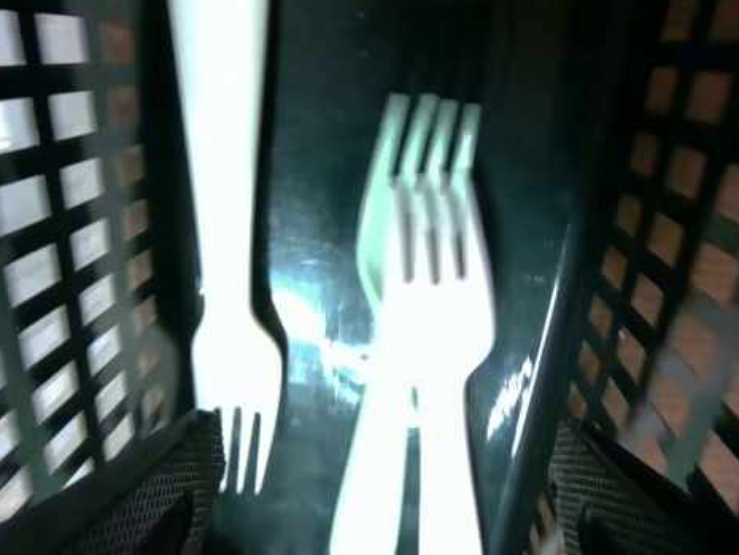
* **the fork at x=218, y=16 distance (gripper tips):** 4 in
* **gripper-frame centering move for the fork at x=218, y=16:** 1 in to the left, 3 in up
